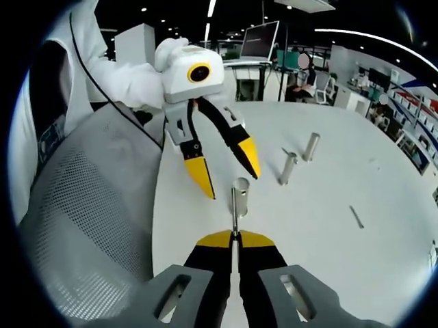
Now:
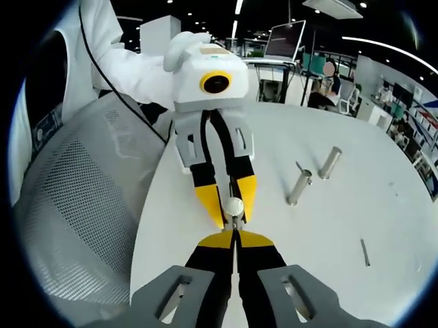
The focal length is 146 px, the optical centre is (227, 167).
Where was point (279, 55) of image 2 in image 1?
[255, 56]
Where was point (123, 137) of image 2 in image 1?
[122, 143]
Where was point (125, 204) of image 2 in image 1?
[132, 207]
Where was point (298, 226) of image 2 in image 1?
[292, 201]
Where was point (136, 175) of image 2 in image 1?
[138, 179]
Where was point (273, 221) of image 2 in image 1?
[270, 200]
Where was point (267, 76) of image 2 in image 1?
[243, 75]
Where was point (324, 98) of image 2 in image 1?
[301, 91]
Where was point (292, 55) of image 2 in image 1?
[267, 55]
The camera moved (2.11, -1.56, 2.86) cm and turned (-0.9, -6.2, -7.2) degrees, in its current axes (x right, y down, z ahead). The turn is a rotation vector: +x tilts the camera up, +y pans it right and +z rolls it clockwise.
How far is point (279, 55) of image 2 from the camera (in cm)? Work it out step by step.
Same point in image 1: (255, 56)
Lens distortion: too large to triangulate
Depth ≈ 54.1 cm
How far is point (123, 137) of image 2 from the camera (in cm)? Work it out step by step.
Same point in image 1: (122, 143)
Lens distortion: too large to triangulate
Depth ≈ 21.0 cm
